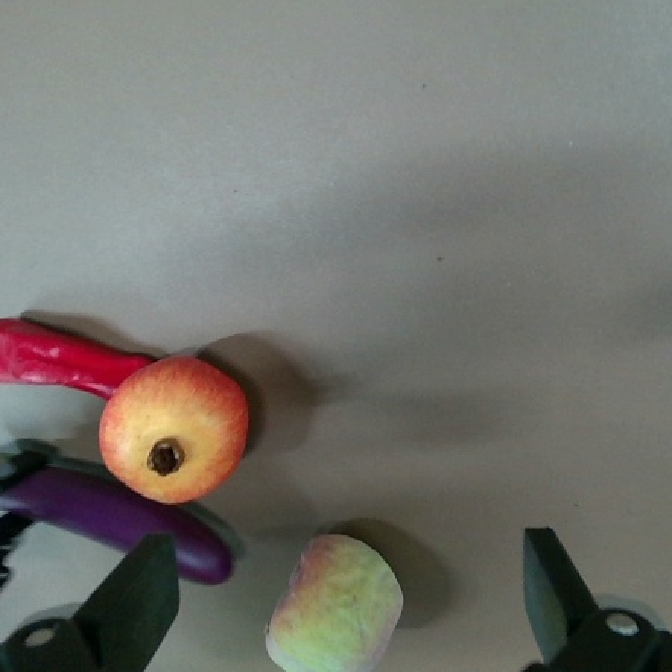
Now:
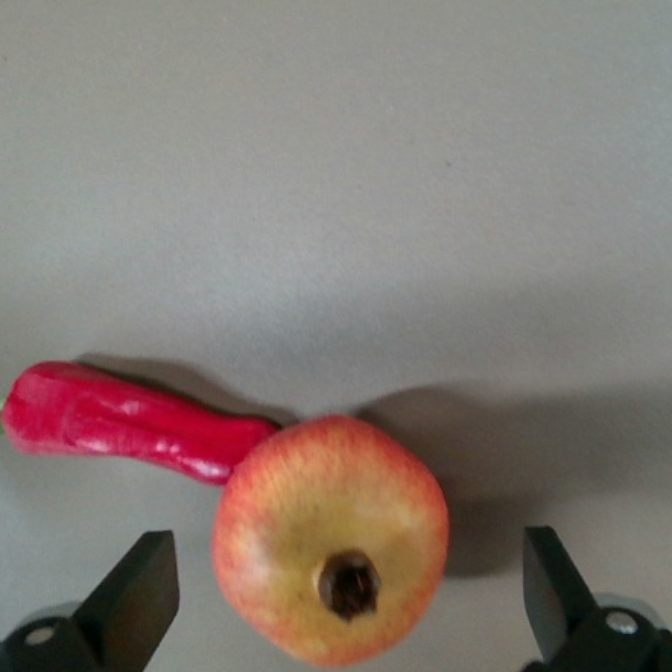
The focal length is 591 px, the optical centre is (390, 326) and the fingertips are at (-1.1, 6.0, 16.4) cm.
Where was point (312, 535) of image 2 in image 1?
[145, 431]
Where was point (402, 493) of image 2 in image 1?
[202, 405]
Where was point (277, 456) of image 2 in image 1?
[128, 387]
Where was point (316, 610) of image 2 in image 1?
[150, 471]
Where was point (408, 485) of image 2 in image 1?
[207, 401]
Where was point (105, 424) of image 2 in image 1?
[38, 364]
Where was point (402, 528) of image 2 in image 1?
[201, 425]
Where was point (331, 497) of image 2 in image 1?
[157, 409]
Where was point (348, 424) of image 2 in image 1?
[176, 364]
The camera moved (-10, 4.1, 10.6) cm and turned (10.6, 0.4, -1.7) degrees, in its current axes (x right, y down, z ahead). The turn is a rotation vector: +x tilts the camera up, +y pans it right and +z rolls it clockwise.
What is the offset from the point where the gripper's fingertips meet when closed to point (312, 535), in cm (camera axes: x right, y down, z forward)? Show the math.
Same point in image 1: (145, 431)
Lens distortion: small
With the camera's turn undone = (145, 431) rotated by (-10.6, -0.4, 1.7) degrees = (123, 542)
Shift in x = 123 - 312 = -189 px
Pixels from centre = 123 - 390 = -267 px
Depth = (focal length · move right - pixels from centre · move ahead) / shift = (591 · (-10) - (-267) · 10.6) / (-189) = (-5910 - (-2830.2)) / (-189) = -3079.8 / (-189) = 16.3 cm
Right of the camera = (x - centre x) · depth / focal length = (312 - 390) · 16.3 / 591 = -2.2 cm
Down from the camera = (y - centre y) · depth / focal length = (535 - 326) · 16.3 / 591 = 5.8 cm
From the fingertips = (right, down, depth) - fingertips = (-2.2, 5.8, 16.3) - (-1.1, 6.0, 16.4) = (-1.1, -0.2, -0.1) cm
Between the fingers? yes
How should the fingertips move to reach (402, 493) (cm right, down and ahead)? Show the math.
Same point in image 1: (202, 405)
Lens distortion: small
With the camera's turn undone = (202, 405) rotated by (-10.6, -0.4, 1.7) degrees = (185, 515)
Shift in x = 185 - 402 = -217 px
Pixels from centre = 185 - 390 = -205 px
Depth = (focal length · move right - pixels from centre · move ahead) / shift = (591 · (-10) - (-205) · 10.6) / (-217) = (-5910 - (-2173)) / (-217) = -3737 / (-217) = 17.2 cm
Right of the camera = (x - centre x) · depth / focal length = (402 - 390) · 17.2 / 591 = 0.3 cm
Down from the camera = (y - centre y) · depth / focal length = (493 - 326) · 17.2 / 591 = 4.9 cm
From the fingertips = (right, down, depth) - fingertips = (0.3, 4.9, 17.2) - (-1.1, 6.0, 16.4) = (1.4, -1.1, 0.8) cm
Between the fingers? maybe
